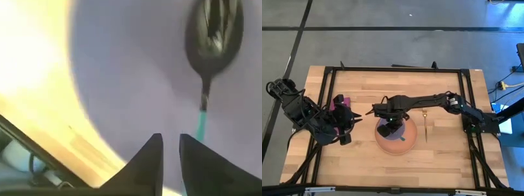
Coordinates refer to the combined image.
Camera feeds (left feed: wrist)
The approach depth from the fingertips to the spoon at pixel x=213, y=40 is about 6 cm.
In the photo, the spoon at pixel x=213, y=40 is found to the right of the gripper.
